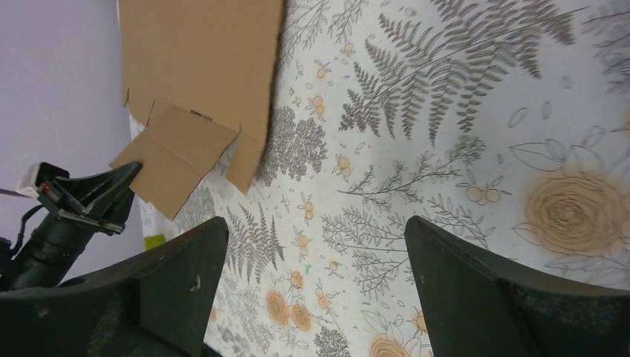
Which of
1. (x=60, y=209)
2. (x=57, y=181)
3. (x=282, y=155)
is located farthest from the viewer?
(x=57, y=181)

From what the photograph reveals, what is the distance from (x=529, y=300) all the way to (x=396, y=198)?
0.175 m

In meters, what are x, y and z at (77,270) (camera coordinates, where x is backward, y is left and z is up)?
(-0.686, 0.520, -0.190)

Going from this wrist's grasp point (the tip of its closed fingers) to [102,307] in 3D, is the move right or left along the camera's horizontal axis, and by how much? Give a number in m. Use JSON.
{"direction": "left", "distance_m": 0.042}

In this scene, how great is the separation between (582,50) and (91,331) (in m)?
0.215

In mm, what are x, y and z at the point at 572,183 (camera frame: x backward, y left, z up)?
(-162, -129, -1)

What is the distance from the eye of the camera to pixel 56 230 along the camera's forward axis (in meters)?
0.382

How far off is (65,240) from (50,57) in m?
0.487

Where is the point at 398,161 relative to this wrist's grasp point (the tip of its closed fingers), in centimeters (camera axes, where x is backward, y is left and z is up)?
(-8.1, -5.9, 3.3)

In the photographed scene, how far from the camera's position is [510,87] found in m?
0.177

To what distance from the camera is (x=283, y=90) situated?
31.2 cm

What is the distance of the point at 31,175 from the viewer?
17.03 inches

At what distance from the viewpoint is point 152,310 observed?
0.082 m

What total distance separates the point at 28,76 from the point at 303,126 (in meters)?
0.671

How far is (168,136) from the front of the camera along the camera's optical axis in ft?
1.388

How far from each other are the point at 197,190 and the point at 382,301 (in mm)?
324

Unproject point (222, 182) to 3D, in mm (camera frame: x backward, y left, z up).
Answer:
(-414, 123, -1)

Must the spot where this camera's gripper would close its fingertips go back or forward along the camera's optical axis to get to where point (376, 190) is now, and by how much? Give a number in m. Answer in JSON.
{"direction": "forward", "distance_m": 0.098}

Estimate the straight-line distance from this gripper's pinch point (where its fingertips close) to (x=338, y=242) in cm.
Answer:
13.8

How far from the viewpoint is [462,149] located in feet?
0.651

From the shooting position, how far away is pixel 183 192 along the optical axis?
356 millimetres

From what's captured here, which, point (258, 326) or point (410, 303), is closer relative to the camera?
point (410, 303)

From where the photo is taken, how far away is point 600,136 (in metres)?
0.152

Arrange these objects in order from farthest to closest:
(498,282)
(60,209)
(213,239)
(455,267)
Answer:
(60,209) → (213,239) → (455,267) → (498,282)

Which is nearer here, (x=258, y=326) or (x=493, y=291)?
(x=493, y=291)

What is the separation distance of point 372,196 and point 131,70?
581mm

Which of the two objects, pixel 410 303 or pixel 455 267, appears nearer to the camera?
pixel 455 267
